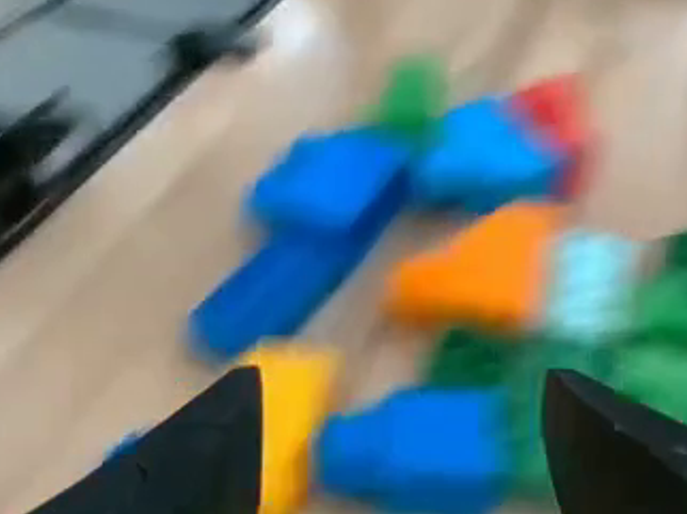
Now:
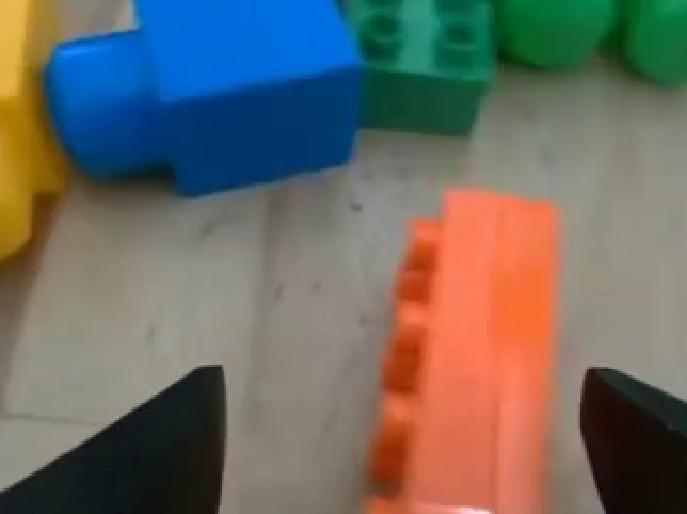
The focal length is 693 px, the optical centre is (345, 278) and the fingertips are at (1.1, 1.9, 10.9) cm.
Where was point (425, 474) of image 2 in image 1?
out of view
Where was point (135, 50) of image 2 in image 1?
[374, 430]
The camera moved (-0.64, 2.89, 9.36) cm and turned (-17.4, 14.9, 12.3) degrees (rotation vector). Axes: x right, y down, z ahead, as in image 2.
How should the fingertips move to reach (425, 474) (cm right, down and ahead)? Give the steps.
Same point in image 1: out of view, so can't triangulate
Estimated depth ~ 10.2 cm
Right of the camera = (x - centre x) * depth / focal length = (425 - 345) * 10.2 / 693 = 1.2 cm
Down from the camera = (y - centre y) * depth / focal length = (474 - 278) * 10.2 / 693 = 2.9 cm
Offset = (right, down, depth) - fingertips = (1.2, 2.9, 10.2) - (1.1, 1.9, 10.9) = (0.1, 1.0, -0.7) cm
Is that point where the fingertips would close? yes
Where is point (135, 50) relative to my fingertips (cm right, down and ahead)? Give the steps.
Same point in image 1: (374, 430)
Lens distortion: small
Without the rotation = (374, 430) rotated by (17.4, -14.9, -12.3) degrees = (202, 228)
Disparity in y = 228 - 50 = 178 px
Pixels from centre = 228 - 278 = -50 px
Depth = (focal length * move down - pixels from centre * move ahead) / disparity = (693 * 2.89 - (-50) * 9.36) / 178 = (2002.77 - (-468)) / 178 = 2470.77 / 178 = 13.9 cm
Right of the camera = (x - centre x) * depth / focal length = (135 - 345) * 13.9 / 693 = -4.2 cm
Down from the camera = (y - centre y) * depth / focal length = (50 - 278) * 13.9 / 693 = -4.6 cm
Offset = (right, down, depth) - fingertips = (-4.2, -4.6, 13.9) - (1.1, 1.9, 10.9) = (-5.3, -6.5, 3.0) cm
Is that point where the fingertips would close? no
